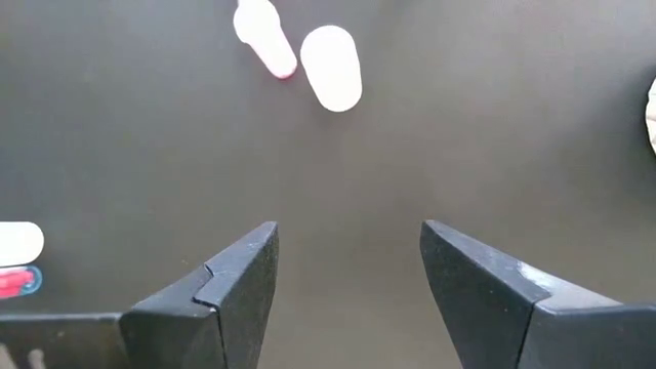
Input: How far away does the pale oval blob at (329, 51) sit from the point where this was shot?
Output: Close to 188 mm.
Input: width check, the pale oval blob at (329, 51) vs 10 mm: is it wider
Reply YES or NO.
Output: YES.
